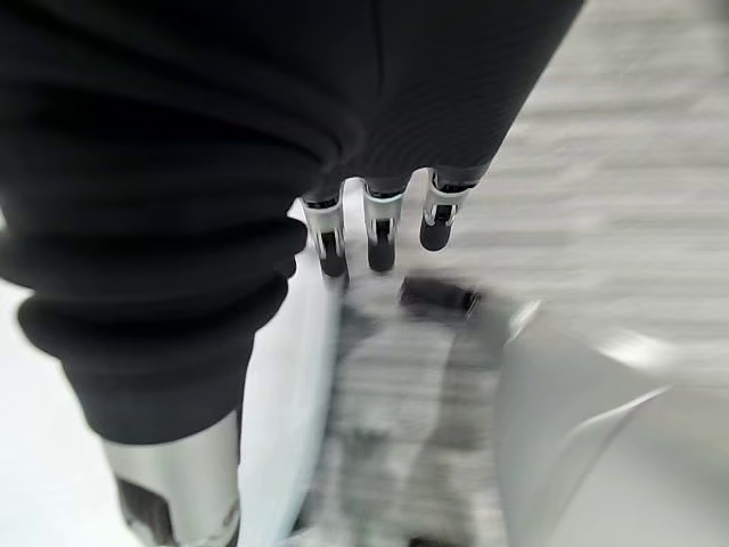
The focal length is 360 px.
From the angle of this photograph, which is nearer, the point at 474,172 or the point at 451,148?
the point at 451,148

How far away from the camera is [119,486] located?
65 millimetres

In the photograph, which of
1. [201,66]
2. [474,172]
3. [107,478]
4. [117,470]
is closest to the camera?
[201,66]

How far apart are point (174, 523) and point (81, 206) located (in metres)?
0.06

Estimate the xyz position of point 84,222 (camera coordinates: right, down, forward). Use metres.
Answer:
(-0.034, -0.009, 0.047)

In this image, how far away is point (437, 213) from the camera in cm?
17.4

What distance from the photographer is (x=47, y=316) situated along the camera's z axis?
53mm

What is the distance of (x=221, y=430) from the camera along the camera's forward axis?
64mm

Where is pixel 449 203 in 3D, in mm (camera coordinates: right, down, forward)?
(45, -39, 158)

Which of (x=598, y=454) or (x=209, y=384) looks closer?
(x=209, y=384)

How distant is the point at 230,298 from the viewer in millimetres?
56

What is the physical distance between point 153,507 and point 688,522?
0.12 m

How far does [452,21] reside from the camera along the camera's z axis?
0.168 ft

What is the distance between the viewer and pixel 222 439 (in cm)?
6.5

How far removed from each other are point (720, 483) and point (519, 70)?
0.10 meters

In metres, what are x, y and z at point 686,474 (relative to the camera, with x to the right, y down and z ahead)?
(0.083, 0.045, 0.087)

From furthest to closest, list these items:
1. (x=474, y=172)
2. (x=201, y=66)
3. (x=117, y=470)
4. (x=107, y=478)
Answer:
(x=107, y=478) > (x=474, y=172) > (x=117, y=470) > (x=201, y=66)

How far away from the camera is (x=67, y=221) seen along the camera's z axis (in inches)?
1.85

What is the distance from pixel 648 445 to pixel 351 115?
11.4 cm

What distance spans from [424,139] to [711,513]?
0.355 feet

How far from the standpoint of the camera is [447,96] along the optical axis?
6.6 cm
